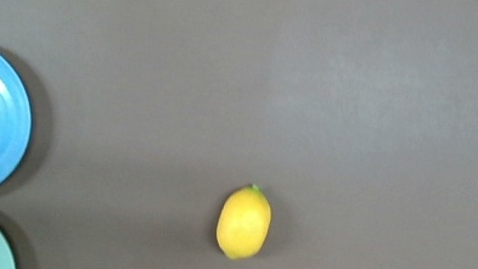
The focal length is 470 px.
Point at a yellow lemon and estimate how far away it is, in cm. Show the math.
Pixel: (243, 220)
Endpoints: (235, 258), (253, 185)
Size in pixels = sqrt((253 - 235)^2 + (258 - 185)^2) = 75 px
Physical size: about 9.1 cm
Distance from the camera = focal length * physical size / size in pixels = 470 * 9.1 / 75 = 57.0 cm
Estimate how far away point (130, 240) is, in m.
0.604
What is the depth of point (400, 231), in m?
0.618
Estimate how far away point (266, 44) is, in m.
0.594
